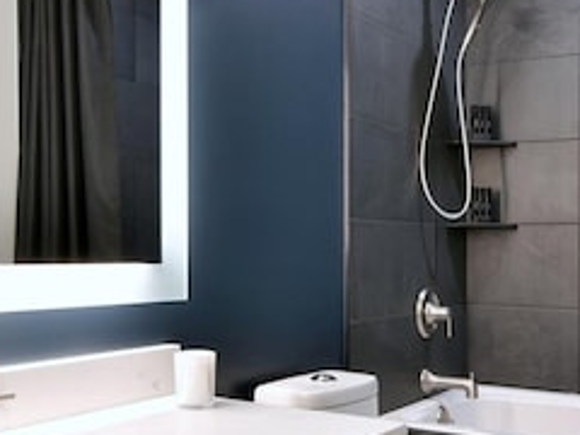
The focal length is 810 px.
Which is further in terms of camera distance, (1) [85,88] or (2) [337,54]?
(2) [337,54]

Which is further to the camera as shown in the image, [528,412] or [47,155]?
[528,412]

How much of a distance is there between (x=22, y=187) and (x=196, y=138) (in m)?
0.45

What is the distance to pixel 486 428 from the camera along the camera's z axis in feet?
9.54

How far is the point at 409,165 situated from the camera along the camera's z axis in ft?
9.23

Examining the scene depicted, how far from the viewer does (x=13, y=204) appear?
1488 mm

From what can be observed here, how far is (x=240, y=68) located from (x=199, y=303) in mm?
579

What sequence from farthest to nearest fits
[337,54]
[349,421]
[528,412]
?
[528,412]
[337,54]
[349,421]

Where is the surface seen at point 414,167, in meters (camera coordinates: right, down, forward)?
(0.44, -0.17, 2.85)

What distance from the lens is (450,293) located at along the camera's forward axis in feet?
10.2

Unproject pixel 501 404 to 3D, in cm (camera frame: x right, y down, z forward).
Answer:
(78, 69, 292)

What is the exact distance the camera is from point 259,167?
2.06 m

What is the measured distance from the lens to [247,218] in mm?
2007

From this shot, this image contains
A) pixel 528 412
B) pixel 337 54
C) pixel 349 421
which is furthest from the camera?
pixel 528 412

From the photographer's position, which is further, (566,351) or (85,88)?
(566,351)

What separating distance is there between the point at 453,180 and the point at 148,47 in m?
1.69

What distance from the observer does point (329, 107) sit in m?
2.36

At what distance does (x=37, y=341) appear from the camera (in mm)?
1478

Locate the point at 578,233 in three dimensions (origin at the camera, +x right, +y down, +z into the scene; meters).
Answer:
(1.08, 0.06, 2.99)

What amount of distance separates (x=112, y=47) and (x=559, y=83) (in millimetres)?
1936

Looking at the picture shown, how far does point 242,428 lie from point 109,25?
865 millimetres

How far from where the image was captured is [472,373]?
3191 millimetres

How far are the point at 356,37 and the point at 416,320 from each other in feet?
3.24
